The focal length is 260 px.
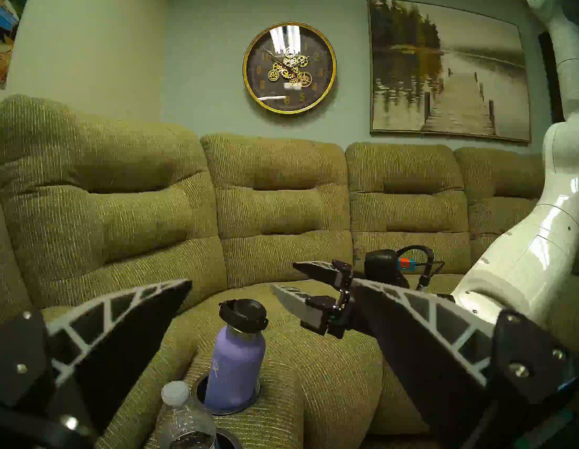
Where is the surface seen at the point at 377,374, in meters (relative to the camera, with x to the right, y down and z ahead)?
(0.235, 0.398, 0.655)

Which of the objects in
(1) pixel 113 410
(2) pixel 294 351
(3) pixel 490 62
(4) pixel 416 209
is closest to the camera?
(1) pixel 113 410

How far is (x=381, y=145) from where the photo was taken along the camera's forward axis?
1333 millimetres

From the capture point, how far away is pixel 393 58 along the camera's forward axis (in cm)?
152.1

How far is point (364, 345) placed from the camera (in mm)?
677

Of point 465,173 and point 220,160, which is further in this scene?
point 465,173

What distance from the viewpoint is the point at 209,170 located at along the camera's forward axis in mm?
1049

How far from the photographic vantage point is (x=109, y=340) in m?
0.064

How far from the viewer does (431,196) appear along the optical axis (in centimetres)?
128.9

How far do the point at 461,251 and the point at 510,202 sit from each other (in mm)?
421

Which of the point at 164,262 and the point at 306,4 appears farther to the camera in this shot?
the point at 306,4

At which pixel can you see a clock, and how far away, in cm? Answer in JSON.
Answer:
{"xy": [289, 68], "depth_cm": 155.6}

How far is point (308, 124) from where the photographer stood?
165.7 cm

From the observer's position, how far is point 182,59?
1.624 m

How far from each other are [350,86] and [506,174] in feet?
3.465

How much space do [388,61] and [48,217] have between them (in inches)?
74.76

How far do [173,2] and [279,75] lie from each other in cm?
106.3

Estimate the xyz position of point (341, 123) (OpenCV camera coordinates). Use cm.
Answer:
(35.1, -66.0, 164.8)
